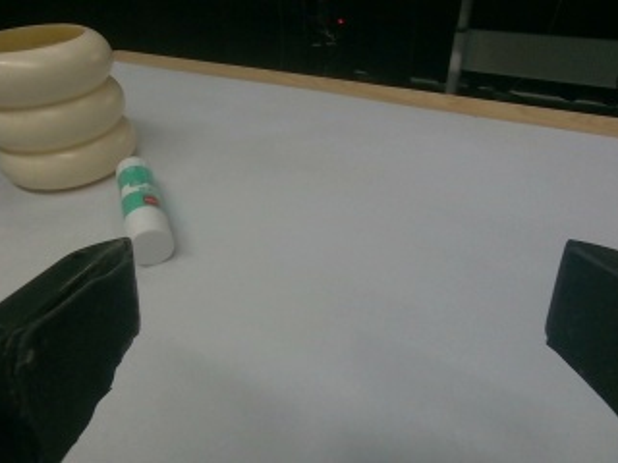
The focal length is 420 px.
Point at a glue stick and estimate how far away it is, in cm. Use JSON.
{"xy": [143, 218], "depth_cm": 24.2}
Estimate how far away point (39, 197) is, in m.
0.31
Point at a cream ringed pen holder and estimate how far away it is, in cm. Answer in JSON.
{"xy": [29, 72], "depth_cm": 25.9}
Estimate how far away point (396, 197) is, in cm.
29.0
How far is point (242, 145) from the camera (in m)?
0.36
